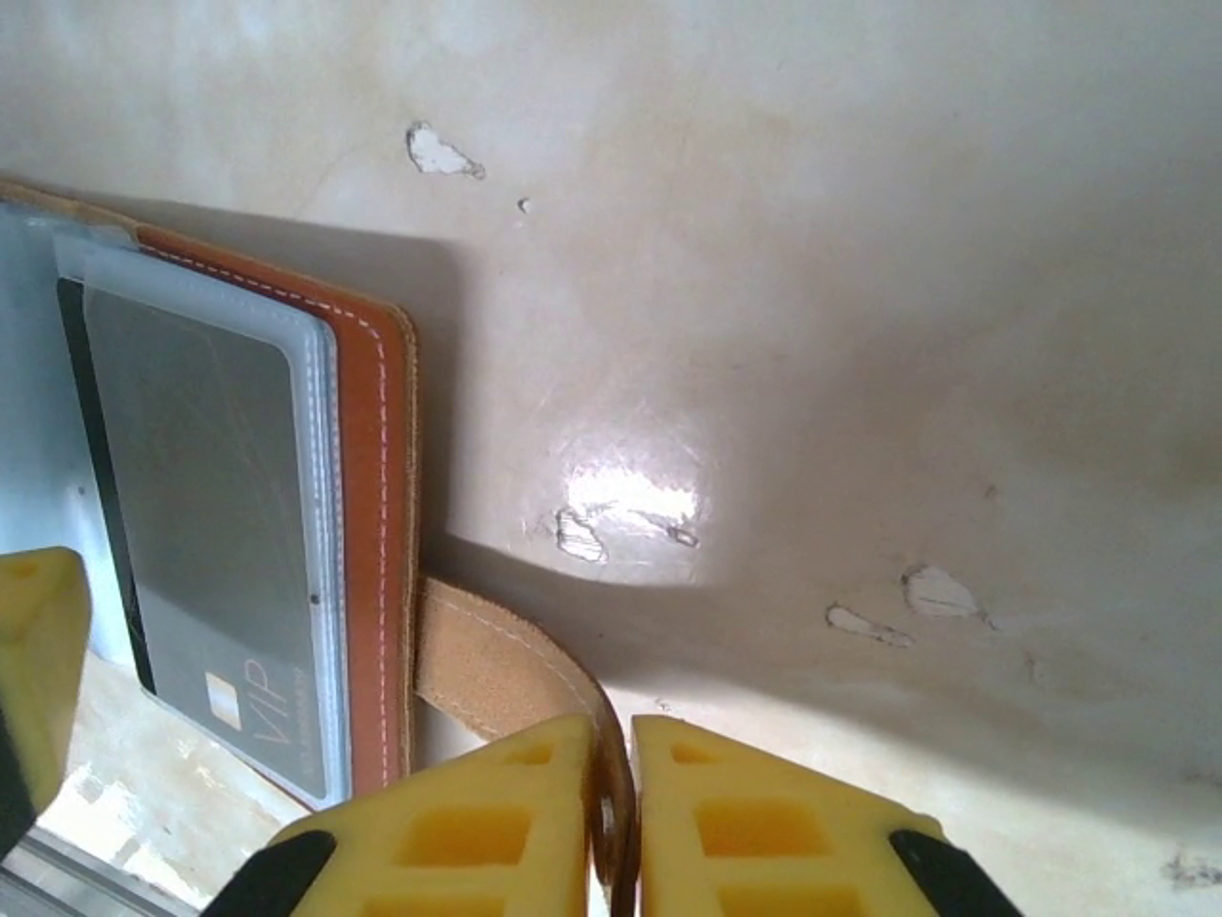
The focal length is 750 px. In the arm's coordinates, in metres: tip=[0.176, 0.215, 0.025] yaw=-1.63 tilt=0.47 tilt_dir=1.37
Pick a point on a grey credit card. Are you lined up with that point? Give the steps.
Grey credit card: pixel (214, 482)
Where the gripper would land: (671, 669)
Offset right in the image ≈ -0.077 m
Offset up in the image ≈ 0.020 m
Image right, in the arm's axes = (cos(yaw), sin(yaw)) = (cos(-1.63), sin(-1.63)) = (-0.059, -0.998)
Image up, in the arm's axes = (-sin(yaw), cos(yaw)) = (0.998, -0.059)
Move = offset right × image right + offset up × image up = -0.077 × (-0.059, -0.998) + 0.020 × (0.998, -0.059) = (0.025, 0.076) m
New position = tip + move = (0.176, 0.215) + (0.025, 0.076) = (0.201, 0.291) m
Distance to move = √(0.025² + 0.076²) = 0.080 m
Lined up (within 0.02 m)? 0.080 ≥ 0.02, so no
